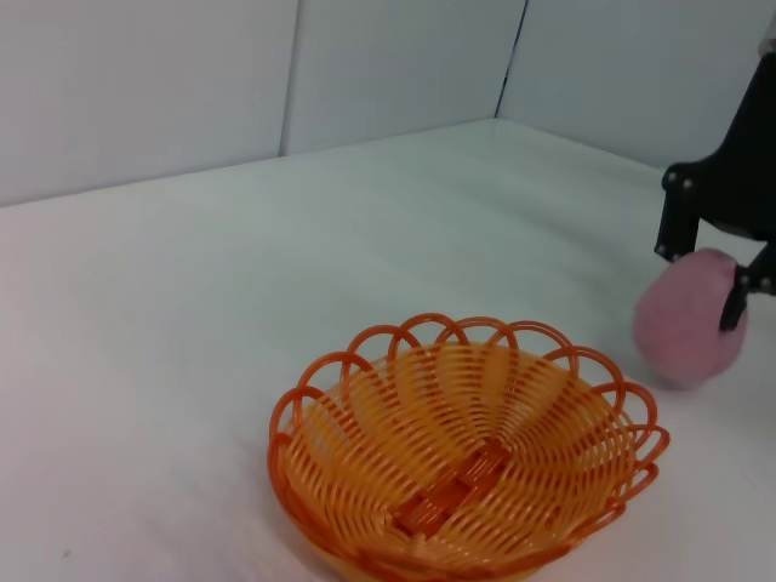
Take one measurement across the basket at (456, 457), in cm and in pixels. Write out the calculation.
Physical span ≈ 14.4 cm
Edge pixels: (269, 448), (665, 448)
Span in pixels = 665 − 269 = 396 px
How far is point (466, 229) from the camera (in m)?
0.547
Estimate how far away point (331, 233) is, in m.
0.494
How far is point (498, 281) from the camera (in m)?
0.477
